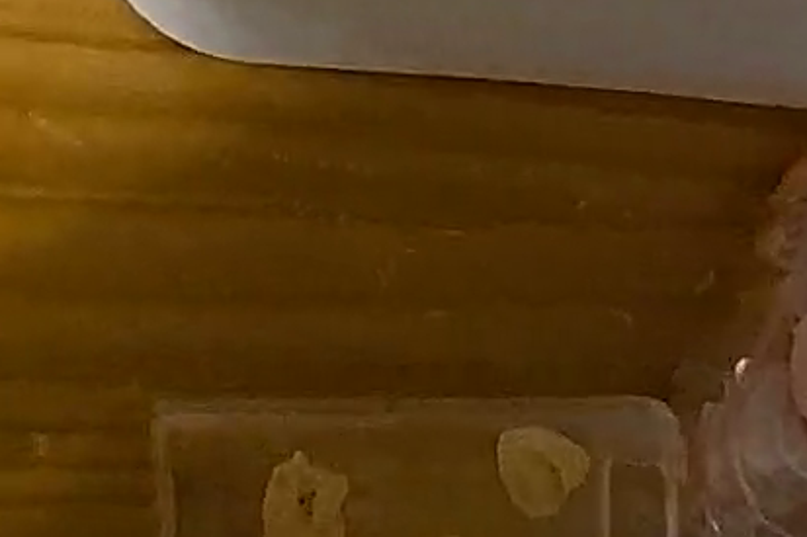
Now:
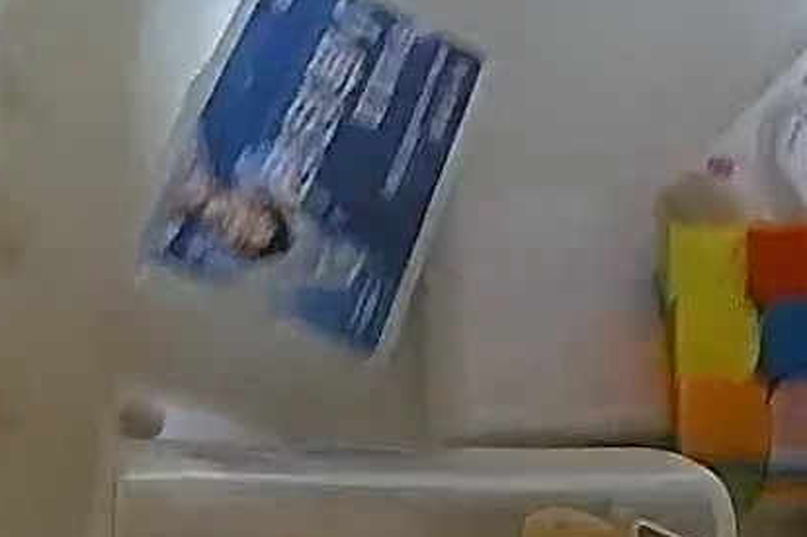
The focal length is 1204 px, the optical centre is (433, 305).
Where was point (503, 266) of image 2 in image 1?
out of view
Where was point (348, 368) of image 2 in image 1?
out of view
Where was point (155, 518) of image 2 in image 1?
moved
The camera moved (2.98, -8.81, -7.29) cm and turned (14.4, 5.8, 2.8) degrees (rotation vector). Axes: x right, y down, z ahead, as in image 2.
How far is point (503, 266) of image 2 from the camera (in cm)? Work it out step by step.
Same point in image 1: out of view, so can't triangulate
Depth: about 26.1 cm
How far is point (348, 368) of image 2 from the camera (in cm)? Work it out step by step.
Same point in image 1: out of view, so can't triangulate
Depth: about 23.9 cm
